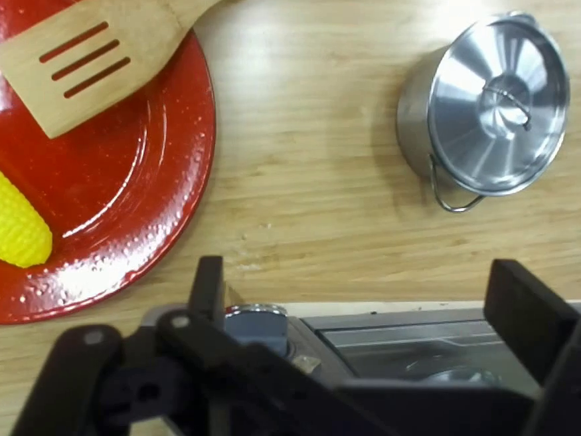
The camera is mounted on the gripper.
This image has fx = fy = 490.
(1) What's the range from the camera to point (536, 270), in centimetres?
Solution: 45.3
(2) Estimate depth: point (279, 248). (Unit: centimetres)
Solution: 37.0
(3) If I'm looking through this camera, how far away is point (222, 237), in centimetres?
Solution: 35.5
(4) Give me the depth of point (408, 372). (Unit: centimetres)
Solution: 28.2
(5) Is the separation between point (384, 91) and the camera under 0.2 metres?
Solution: No.
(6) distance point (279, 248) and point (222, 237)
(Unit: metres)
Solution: 0.045
